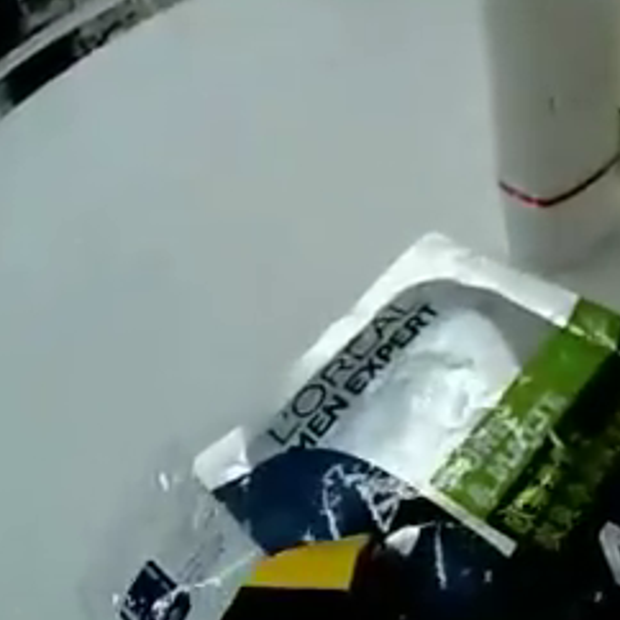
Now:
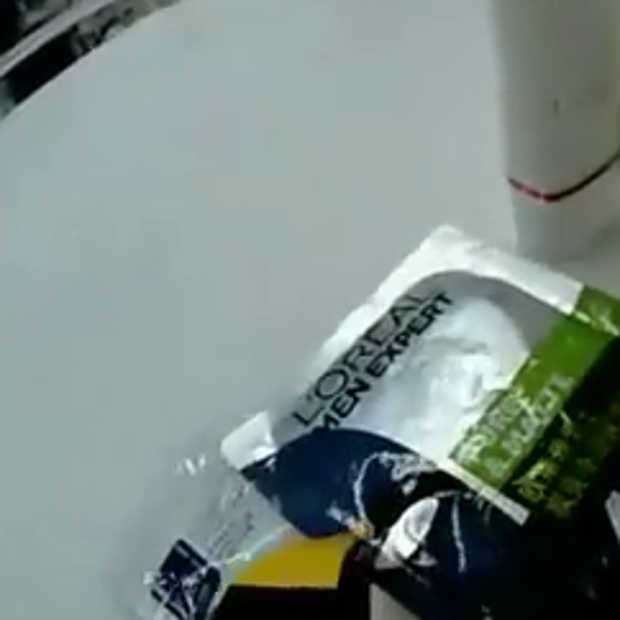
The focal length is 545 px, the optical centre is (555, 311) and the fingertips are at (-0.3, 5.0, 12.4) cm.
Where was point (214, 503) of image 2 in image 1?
[187, 522]
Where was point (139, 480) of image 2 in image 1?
[117, 487]
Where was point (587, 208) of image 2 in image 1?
[583, 215]
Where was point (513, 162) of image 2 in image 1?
[505, 165]
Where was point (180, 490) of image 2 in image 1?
[153, 506]
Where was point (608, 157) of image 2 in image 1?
[605, 161]
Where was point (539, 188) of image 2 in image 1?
[532, 192]
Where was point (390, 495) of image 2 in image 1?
[367, 522]
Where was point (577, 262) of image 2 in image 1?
[572, 272]
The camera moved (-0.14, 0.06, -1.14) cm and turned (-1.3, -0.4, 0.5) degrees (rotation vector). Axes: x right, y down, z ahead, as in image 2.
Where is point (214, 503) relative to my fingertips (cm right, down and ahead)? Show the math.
Same point in image 1: (187, 522)
Lens distortion: too large to triangulate
Depth ≈ 13.8 cm
Right of the camera ≈ -10.7 cm
Down from the camera ≈ 6.0 cm
Offset = (right, down, depth) - fingertips = (-10.7, 6.0, 13.8) - (-0.3, 5.0, 12.4) = (-10.4, 1.0, 1.4) cm
If I closed now, would that point be between the fingertips? no
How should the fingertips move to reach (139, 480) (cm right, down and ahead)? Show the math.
Same point in image 1: (117, 487)
Lens distortion: too large to triangulate
Depth ≈ 14.0 cm
Right of the camera ≈ -14.4 cm
Down from the camera ≈ 5.8 cm
Offset = (right, down, depth) - fingertips = (-14.4, 5.8, 14.0) - (-0.3, 5.0, 12.4) = (-14.1, 0.8, 1.6) cm
If I closed now, would that point be between the fingertips? no
